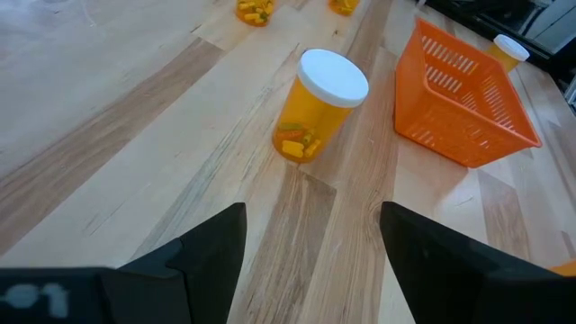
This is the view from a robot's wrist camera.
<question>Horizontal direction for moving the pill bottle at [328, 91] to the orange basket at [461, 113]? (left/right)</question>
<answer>Right</answer>
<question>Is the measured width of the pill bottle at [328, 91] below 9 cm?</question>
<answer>Yes</answer>
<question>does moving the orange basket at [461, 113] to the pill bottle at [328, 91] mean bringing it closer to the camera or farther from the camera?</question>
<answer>Closer</answer>
